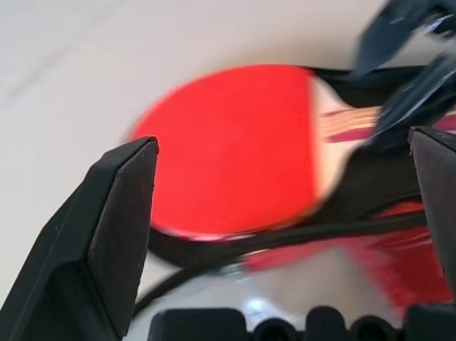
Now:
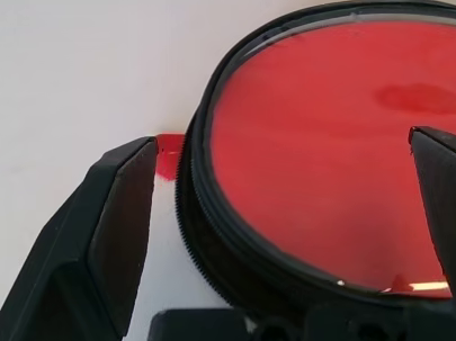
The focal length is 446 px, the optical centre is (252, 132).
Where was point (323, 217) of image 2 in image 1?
hidden
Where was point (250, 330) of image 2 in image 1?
on the gripper
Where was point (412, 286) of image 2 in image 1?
out of view
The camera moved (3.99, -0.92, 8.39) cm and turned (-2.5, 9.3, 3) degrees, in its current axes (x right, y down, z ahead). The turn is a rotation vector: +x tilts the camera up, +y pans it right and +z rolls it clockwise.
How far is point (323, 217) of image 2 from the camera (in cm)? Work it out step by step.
Same point in image 1: hidden, so can't triangulate
Estimated depth ≈ 17.3 cm
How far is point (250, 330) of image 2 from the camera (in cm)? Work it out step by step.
Same point in image 1: it moves with the camera, so can't triangulate
Estimated depth ≈ 6.3 cm
